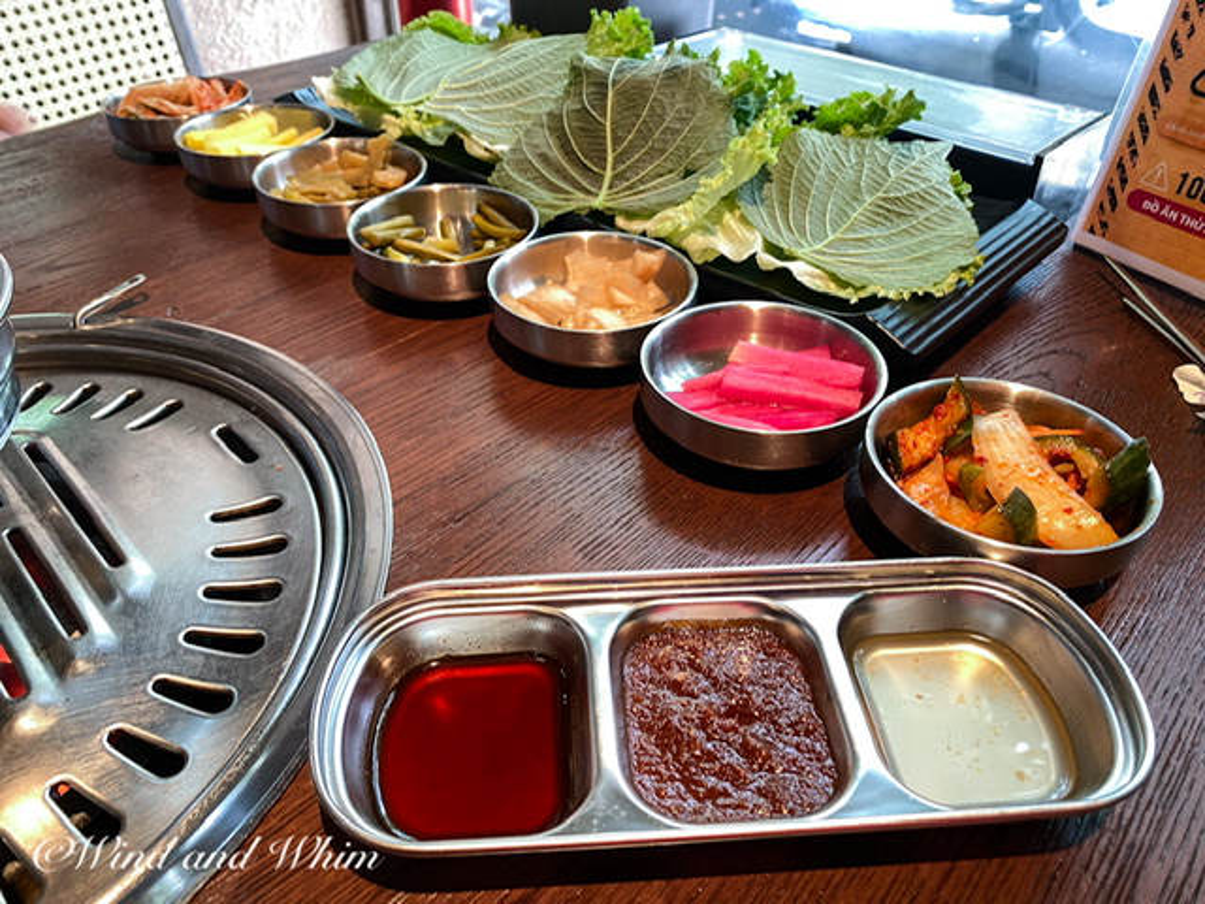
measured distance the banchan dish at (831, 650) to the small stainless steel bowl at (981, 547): 6cm.
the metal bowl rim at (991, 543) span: 9cm.
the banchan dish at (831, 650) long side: 23cm.
